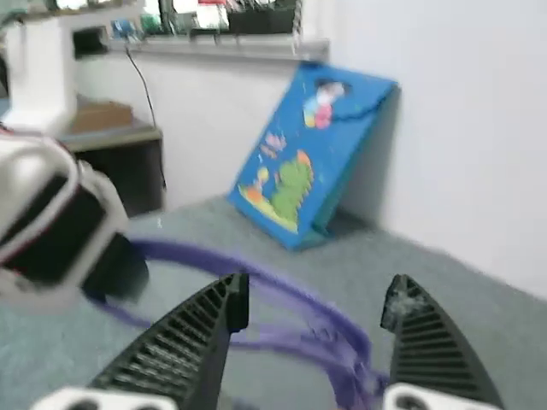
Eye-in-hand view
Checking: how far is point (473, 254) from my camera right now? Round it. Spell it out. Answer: nineteen inches
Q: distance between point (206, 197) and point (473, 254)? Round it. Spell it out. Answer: twenty-seven inches
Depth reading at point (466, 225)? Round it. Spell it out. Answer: nineteen inches
